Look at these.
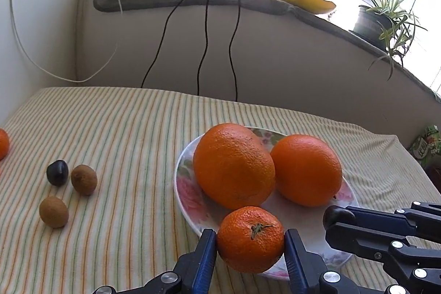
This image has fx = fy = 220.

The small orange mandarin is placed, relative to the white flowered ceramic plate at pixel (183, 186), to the right in this shot.
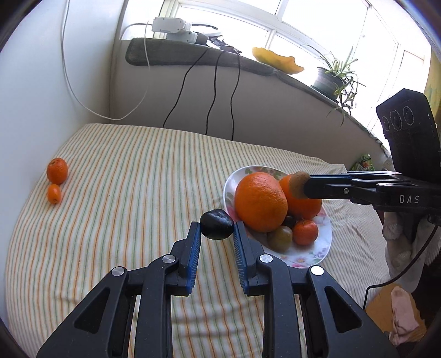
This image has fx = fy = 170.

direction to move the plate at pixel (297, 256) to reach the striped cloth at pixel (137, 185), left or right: left
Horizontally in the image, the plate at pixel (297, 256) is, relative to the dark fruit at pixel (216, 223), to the right.
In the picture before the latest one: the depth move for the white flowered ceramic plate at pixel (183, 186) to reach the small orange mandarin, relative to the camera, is closer
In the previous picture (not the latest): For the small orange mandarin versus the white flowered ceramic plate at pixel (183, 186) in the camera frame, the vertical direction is down.
